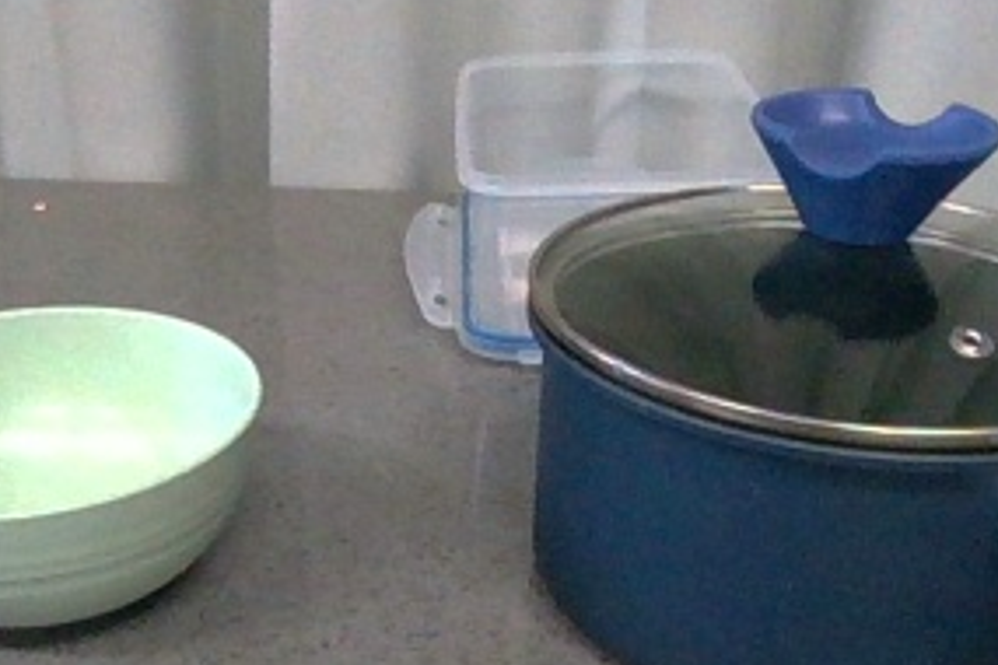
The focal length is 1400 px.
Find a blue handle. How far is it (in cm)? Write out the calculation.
Location: (863, 176)
Edges: (779, 166), (975, 166)
Size in the image = 975 - 779 = 196 px
Actual size: about 4.6 cm
Distance = focal length * actual size / size in the image = 1400 * 4.6 / 196 = 32.9 cm
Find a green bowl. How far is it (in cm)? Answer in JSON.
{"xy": [22, 467], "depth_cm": 44.1}
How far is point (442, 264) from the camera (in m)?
0.614
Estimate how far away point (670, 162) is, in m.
0.718
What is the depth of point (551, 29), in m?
0.711
